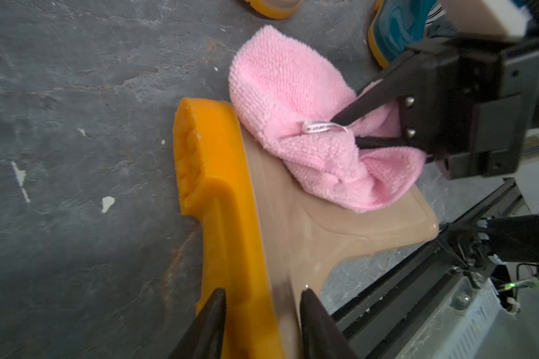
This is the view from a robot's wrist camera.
To line the gripper up with the pink cloth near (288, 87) in its own frame, it must move 8 cm up.
Compared with the jaws, the pink cloth is off to the right.
Depth-wise, along the approach, the pink cloth lies in front of the fingers by 10 cm.
